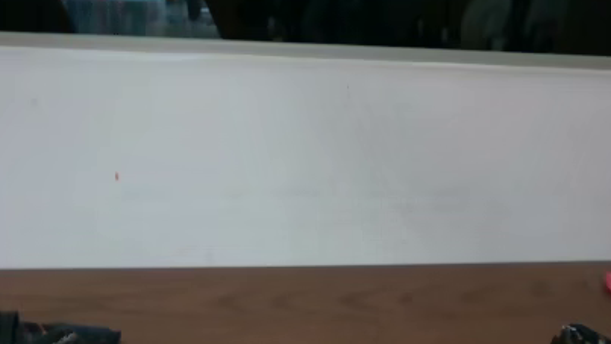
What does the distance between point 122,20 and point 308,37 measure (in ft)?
0.950

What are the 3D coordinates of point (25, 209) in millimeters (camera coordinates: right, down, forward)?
(-450, 61, 797)

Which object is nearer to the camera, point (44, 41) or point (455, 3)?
point (44, 41)

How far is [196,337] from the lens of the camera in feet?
2.255

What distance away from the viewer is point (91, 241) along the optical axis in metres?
0.825

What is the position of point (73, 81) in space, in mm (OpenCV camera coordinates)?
(-340, -133, 730)

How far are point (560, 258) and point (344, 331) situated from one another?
48.0 cm

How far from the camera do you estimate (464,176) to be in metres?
0.836

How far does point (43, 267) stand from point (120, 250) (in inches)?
5.27

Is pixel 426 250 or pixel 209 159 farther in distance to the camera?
pixel 426 250

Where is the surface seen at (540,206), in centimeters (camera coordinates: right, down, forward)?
(42.4, 6.3, 87.3)

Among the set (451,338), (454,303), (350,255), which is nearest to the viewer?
(451,338)

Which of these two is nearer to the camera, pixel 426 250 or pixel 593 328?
pixel 593 328

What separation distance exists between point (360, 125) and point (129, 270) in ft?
1.498

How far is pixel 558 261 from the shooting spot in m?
0.919

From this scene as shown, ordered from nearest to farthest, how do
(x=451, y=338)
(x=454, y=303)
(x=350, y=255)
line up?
(x=451, y=338) < (x=454, y=303) < (x=350, y=255)

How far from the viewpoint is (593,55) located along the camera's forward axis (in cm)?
86.4

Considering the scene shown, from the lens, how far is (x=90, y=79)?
73.1cm

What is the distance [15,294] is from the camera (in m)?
0.763

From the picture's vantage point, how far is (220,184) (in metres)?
0.804

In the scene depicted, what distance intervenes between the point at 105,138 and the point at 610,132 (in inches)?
33.23

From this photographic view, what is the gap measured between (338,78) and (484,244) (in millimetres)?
409

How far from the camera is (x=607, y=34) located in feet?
2.798
